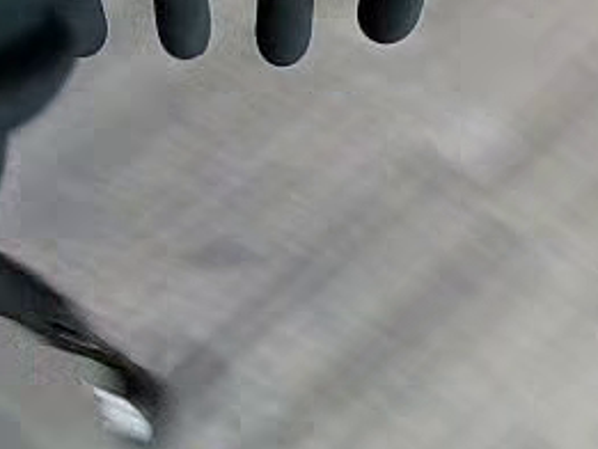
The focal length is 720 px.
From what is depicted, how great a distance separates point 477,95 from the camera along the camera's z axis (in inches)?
21.77

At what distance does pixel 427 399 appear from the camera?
19.96 inches

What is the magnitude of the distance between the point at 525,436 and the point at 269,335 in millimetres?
194

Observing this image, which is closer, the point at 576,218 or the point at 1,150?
the point at 1,150

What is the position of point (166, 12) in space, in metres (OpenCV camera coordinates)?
(-0.034, -0.054, 0.180)

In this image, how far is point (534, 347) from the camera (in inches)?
21.05

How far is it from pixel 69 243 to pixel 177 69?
0.141 meters

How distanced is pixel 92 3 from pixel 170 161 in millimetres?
397

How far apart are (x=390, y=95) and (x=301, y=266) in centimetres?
14.3

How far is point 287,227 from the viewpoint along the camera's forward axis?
49.6 centimetres

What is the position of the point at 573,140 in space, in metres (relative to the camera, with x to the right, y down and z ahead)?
(0.201, -0.062, 0.568)

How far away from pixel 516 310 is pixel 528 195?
0.084 meters

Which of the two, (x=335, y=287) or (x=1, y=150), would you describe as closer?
(x=1, y=150)

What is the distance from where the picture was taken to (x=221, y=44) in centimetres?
50.3

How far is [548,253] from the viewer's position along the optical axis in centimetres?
54.9

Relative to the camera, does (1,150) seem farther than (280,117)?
No

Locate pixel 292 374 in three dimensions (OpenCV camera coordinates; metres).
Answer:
(-0.006, 0.100, 0.482)

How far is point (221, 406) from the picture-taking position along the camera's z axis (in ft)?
1.527

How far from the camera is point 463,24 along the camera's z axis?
0.558m

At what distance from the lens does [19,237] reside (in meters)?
0.439

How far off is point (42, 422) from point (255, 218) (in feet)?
0.878
